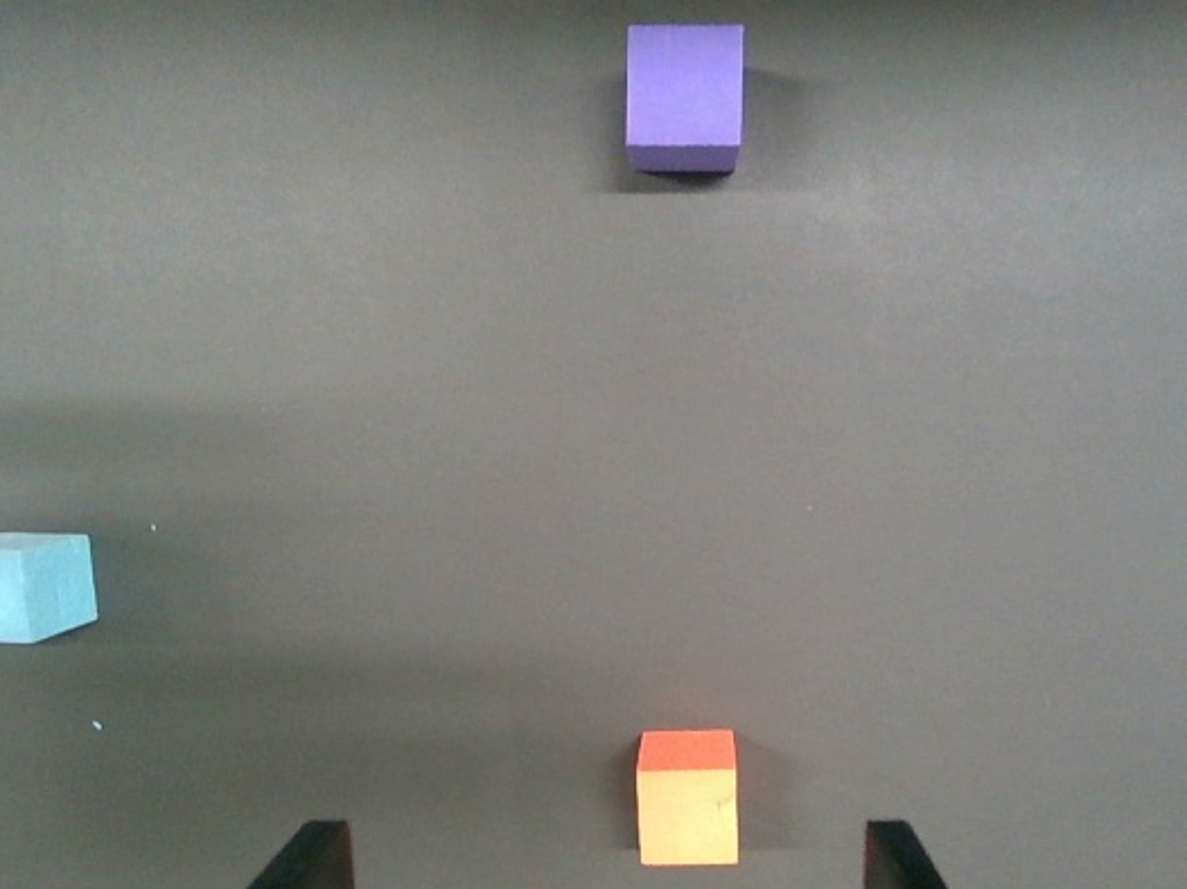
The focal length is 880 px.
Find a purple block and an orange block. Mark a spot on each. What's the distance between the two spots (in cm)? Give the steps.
Purple block: at (684, 95), depth ≈ 45.4 cm
Orange block: at (689, 795), depth ≈ 52.5 cm
Gap in the image plane ≈ 38.5 cm
Depth gap = 52.5 - 45.4 = 7.1 cm
Distance = √(gap in the image plane² + depth gap²) = √(38.5² + 7.1²) = 39.1 cm
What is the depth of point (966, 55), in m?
0.495
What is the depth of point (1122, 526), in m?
0.538
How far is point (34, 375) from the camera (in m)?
0.558
